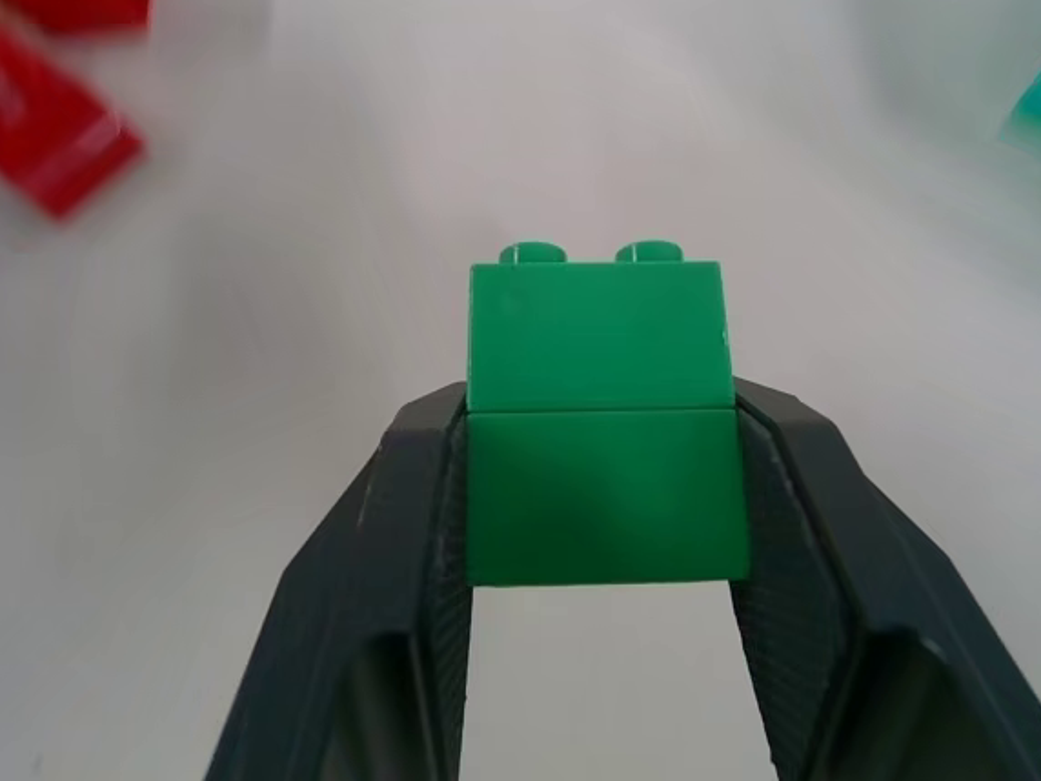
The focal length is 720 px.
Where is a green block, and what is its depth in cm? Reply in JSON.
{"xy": [581, 497], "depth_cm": 8.2}
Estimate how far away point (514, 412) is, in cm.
8.5
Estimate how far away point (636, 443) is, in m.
0.083
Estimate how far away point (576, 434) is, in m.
0.084
